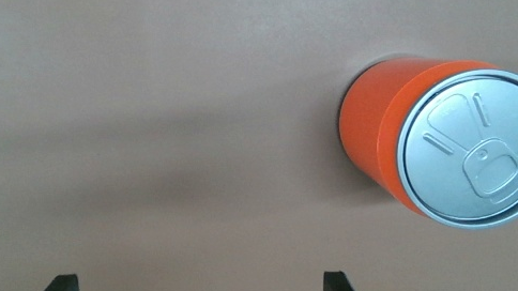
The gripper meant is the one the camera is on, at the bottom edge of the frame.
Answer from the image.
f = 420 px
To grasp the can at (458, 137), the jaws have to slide right.
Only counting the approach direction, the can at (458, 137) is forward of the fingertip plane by 25 cm.
